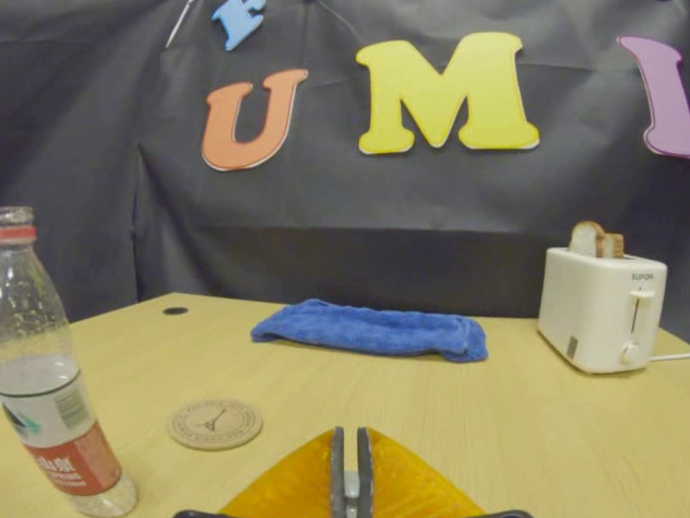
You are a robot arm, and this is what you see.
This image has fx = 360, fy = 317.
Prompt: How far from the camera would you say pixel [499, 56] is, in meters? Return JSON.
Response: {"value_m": 0.561}

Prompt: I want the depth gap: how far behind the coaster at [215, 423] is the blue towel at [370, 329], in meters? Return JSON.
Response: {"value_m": 0.266}

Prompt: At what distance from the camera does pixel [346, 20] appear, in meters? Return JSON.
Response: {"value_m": 0.719}

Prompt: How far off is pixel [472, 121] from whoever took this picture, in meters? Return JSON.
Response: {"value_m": 0.611}

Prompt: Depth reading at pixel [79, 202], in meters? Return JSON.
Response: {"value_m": 0.786}

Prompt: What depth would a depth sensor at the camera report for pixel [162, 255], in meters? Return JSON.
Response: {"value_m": 0.962}

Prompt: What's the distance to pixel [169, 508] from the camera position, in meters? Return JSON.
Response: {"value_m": 0.156}

